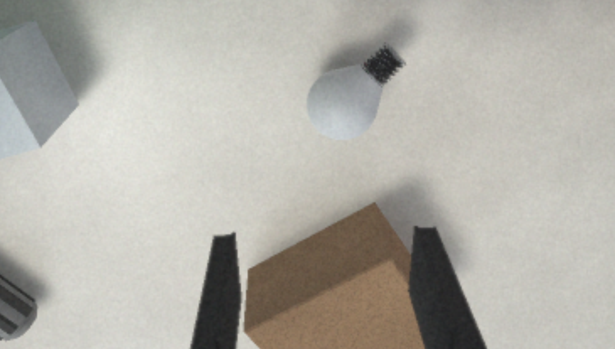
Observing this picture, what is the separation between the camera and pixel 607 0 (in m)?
0.18

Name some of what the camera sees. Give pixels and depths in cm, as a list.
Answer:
- bulb (351, 95): 17.4 cm
- box (337, 309): 20.8 cm

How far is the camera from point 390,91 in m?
0.20

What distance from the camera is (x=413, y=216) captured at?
0.23m

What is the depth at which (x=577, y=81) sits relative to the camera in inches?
7.92

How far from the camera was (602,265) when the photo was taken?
25.5 centimetres

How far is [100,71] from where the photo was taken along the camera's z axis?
0.19 metres

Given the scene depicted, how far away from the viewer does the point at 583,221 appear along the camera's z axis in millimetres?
240
